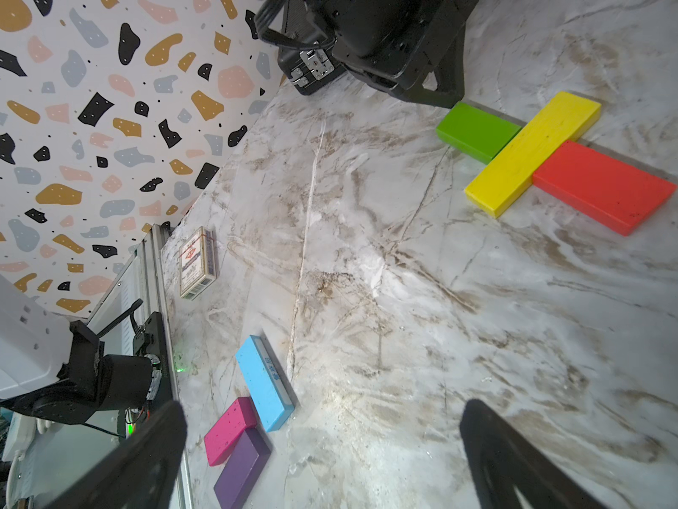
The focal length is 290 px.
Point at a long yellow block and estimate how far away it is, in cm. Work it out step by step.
Pixel: (566, 117)
Edge pixels: (517, 134), (544, 161)
Size in the image = sqrt((544 - 517)**2 + (161 - 134)**2) = 38 px
Physical size ~ 2.7 cm
Distance = focal length * physical size / size in the image = 290 * 2.7 / 38 = 20.6 cm
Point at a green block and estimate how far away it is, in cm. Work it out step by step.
Pixel: (479, 133)
Edge pixels: (445, 116), (504, 146)
Size in the image = sqrt((504 - 445)**2 + (146 - 116)**2) = 66 px
Physical size ~ 5.6 cm
Distance = focal length * physical size / size in the image = 290 * 5.6 / 66 = 24.6 cm
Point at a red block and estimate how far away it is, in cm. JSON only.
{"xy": [609, 189], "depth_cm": 16.8}
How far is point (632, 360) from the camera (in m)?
0.15
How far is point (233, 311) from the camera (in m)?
0.36
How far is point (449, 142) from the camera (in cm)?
24.9
